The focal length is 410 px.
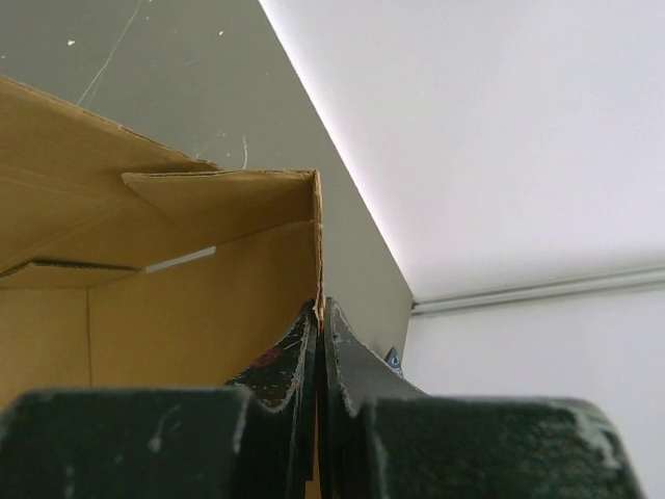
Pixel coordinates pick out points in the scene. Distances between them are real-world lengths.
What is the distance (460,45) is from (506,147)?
6.38 inches

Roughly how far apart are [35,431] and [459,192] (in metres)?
0.68

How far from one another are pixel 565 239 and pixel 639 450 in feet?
1.05

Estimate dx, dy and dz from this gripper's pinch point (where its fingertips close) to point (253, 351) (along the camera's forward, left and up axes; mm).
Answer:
(35, 32, -25)

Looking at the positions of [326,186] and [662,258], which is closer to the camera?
[326,186]

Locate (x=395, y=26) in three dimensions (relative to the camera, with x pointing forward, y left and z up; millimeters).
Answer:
(528, -82, 296)

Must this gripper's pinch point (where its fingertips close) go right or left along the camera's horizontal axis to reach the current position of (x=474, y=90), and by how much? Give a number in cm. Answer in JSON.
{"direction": "right", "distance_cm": 19.9}

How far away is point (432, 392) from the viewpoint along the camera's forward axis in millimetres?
688

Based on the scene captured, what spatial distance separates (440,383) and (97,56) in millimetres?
650

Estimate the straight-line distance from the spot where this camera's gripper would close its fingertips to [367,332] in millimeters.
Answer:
466

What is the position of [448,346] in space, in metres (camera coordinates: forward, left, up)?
(0.748, -0.214, -0.172)

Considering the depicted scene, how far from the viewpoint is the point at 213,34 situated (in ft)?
1.41

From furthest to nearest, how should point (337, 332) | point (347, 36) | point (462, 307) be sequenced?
point (462, 307)
point (347, 36)
point (337, 332)

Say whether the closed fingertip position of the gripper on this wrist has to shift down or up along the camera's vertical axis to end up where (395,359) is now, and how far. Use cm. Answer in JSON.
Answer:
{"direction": "down", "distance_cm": 13.5}

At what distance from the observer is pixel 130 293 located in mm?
222

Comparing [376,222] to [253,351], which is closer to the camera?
[253,351]

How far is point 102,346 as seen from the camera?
0.753 ft

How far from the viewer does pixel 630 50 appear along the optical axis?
481mm

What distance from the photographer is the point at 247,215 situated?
0.573 ft

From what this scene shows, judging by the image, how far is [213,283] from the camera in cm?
19.8

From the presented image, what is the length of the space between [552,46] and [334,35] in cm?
27.9

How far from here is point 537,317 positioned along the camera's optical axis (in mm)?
705

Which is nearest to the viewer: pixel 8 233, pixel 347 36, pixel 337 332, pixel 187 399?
pixel 187 399

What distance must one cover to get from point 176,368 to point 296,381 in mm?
145

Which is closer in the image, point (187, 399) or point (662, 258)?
point (187, 399)

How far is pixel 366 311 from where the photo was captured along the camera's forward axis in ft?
2.01

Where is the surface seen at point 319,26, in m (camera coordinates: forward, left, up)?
(0.551, 0.018, 0.309)
